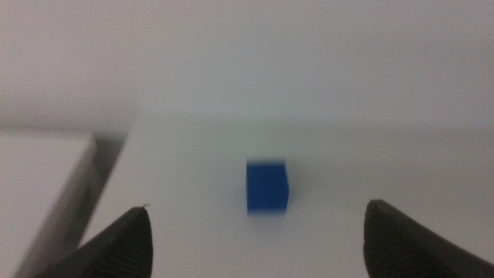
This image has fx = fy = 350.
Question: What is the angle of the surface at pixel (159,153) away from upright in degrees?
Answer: 90°.

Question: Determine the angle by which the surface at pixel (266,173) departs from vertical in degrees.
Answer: 85°.

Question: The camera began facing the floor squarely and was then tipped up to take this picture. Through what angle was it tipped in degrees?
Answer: 46°.

